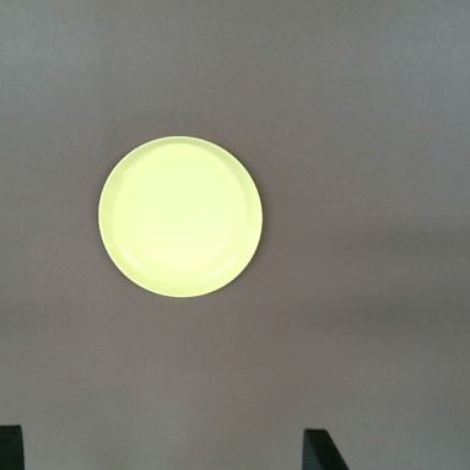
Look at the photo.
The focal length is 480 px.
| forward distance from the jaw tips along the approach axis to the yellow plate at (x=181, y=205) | 0.40 m |
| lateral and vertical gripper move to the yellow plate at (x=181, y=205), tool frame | 0.01 m left, 0.09 m up |
